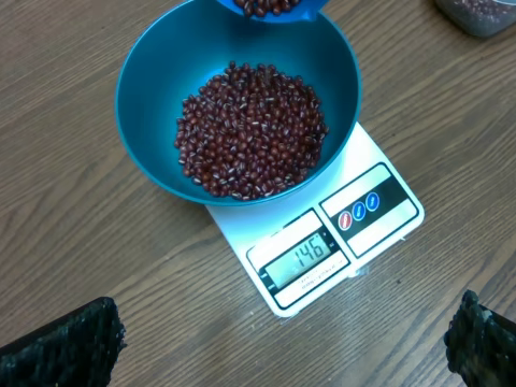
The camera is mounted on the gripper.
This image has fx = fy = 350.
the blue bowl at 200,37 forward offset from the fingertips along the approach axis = 239 millimeters
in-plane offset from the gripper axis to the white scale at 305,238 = right: 12 millimeters / down: 88 millimeters
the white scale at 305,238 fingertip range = 196 millimeters
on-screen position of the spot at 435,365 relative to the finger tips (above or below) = below
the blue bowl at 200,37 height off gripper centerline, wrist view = up: 63 millimeters
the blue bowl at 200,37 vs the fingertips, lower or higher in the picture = higher
